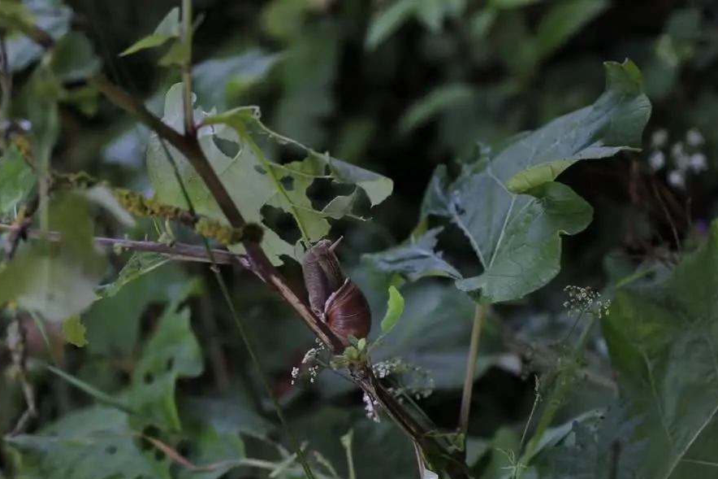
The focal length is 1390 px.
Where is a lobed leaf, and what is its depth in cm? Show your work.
Position in the image: (532, 193)
Edges: (457, 285), (638, 71)
Apparent span = √((638 − 457)² + (285 − 71)²) = 280 px
Actual span ≈ 13.0 cm
Distance from the camera = focal length × actual span ÷ apparent span = 1390 × 13.0 ÷ 280 = 64.5 cm
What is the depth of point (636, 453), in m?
0.640
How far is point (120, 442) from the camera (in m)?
0.794
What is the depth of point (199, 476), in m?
0.771
